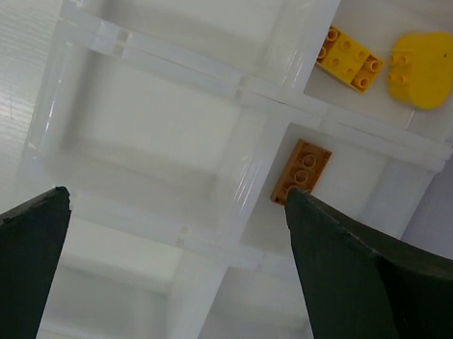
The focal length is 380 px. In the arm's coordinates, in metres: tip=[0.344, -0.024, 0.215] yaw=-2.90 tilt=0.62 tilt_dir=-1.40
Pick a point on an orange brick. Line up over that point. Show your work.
Orange brick: at (301, 170)
Going straight down, the gripper lands at: (175, 113)
Gap right in the image ≈ 0.116 m
Gap up in the image ≈ -0.053 m
Image right, in the arm's axes = (cos(yaw), sin(yaw)) = (cos(-2.90), sin(-2.90)) = (-0.971, -0.239)
Image up, in the arm's axes = (-sin(yaw), cos(yaw)) = (0.239, -0.971)
Move = gap right × image right + gap up × image up = 0.116 × (-0.971, -0.239) + (-0.053) × (0.239, -0.971) = (-0.125, 0.024) m
Target = tip + move = (0.344, -0.024) + (-0.125, 0.024) = (0.219, 0.000) m
Distance to move = √((-0.125)² + 0.024²) = 0.127 m
Lined up before the move (within 0.02 m)? 0.127 ≥ 0.02, so no
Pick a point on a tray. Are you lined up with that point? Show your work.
Tray: at (163, 65)
Going straight down, the gripper lands at: (175, 113)
Gap right in the image ≈ -0.007 m
Gap up in the image ≈ 0.046 m
Image right, in the arm's axes = (cos(yaw), sin(yaw)) = (cos(-2.90), sin(-2.90)) = (-0.971, -0.239)
Image up, in the arm's axes = (-sin(yaw), cos(yaw)) = (0.239, -0.971)
Move = gap right × image right + gap up × image up = -0.007 × (-0.971, -0.239) + 0.046 × (0.239, -0.971) = (0.018, -0.043) m
Target = tip + move = (0.344, -0.024) + (0.018, -0.043) = (0.362, -0.067) m
Distance to move = √(0.018² + (-0.043)²) = 0.047 m
Lined up (within 0.02 m)? 0.047 ≥ 0.02, so no
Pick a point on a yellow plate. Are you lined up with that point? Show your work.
Yellow plate: at (423, 67)
Going straight down, the gripper lands at: (175, 113)
Gap right in the image ≈ 0.207 m
Gap up in the image ≈ 0.041 m
Image right, in the arm's axes = (cos(yaw), sin(yaw)) = (cos(-2.90), sin(-2.90)) = (-0.971, -0.239)
Image up, in the arm's axes = (-sin(yaw), cos(yaw)) = (0.239, -0.971)
Move = gap right × image right + gap up × image up = 0.207 × (-0.971, -0.239) + 0.041 × (0.239, -0.971) = (-0.191, -0.089) m
Target = tip + move = (0.344, -0.024) + (-0.191, -0.089) = (0.153, -0.113) m
Distance to move = √((-0.191)² + (-0.089)²) = 0.211 m
Lined up (within 0.02 m)? 0.211 ≥ 0.02, so no
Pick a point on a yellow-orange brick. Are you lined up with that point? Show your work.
Yellow-orange brick: at (349, 57)
Going straight down, the gripper lands at: (175, 113)
Gap right in the image ≈ 0.146 m
Gap up in the image ≈ 0.049 m
Image right, in the arm's axes = (cos(yaw), sin(yaw)) = (cos(-2.90), sin(-2.90)) = (-0.971, -0.239)
Image up, in the arm's axes = (-sin(yaw), cos(yaw)) = (0.239, -0.971)
Move = gap right × image right + gap up × image up = 0.146 × (-0.971, -0.239) + 0.049 × (0.239, -0.971) = (-0.130, -0.082) m
Target = tip + move = (0.344, -0.024) + (-0.130, -0.082) = (0.214, -0.106) m
Distance to move = √((-0.130)² + (-0.082)²) = 0.154 m
Lined up (within 0.02 m)? 0.154 ≥ 0.02, so no
